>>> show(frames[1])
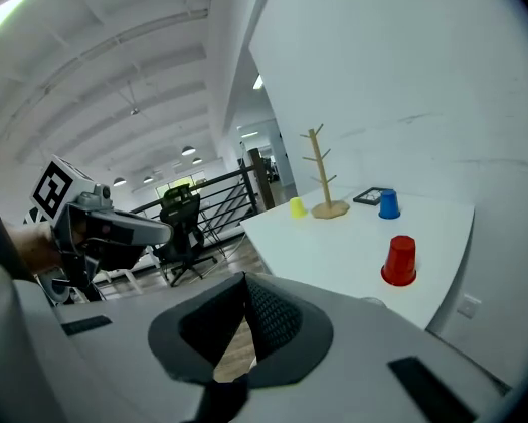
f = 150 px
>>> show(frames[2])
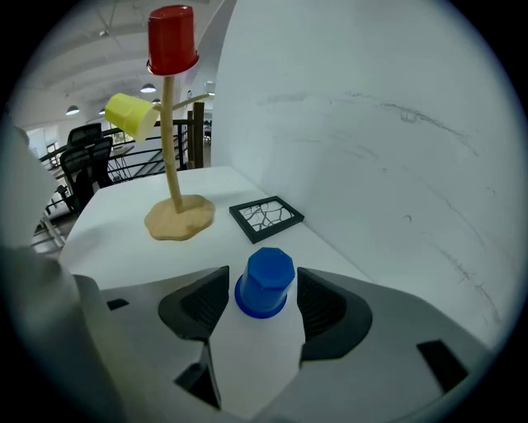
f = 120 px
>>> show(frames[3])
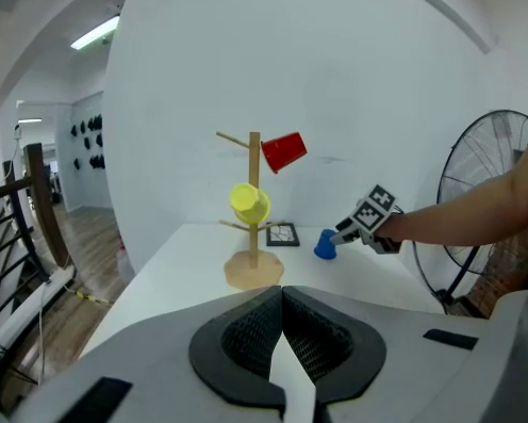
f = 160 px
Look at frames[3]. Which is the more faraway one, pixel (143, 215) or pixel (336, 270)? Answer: Pixel (143, 215)
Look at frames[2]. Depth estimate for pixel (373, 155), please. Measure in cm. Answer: 15.4 centimeters
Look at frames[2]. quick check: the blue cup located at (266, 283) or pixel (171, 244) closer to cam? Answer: The blue cup located at (266, 283)
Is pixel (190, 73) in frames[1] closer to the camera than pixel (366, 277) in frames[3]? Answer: No
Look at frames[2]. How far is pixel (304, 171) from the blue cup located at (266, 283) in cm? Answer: 25.1 centimeters
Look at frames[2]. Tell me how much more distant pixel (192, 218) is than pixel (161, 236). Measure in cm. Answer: 5.2 centimeters
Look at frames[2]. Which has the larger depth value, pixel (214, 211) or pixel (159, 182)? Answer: Pixel (159, 182)
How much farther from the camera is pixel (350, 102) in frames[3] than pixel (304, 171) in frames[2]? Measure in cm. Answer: 20.4 centimeters
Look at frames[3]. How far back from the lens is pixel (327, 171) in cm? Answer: 58.3 centimeters
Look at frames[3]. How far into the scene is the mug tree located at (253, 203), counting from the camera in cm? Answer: 25.0 centimeters
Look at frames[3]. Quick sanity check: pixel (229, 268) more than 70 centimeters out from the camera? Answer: No
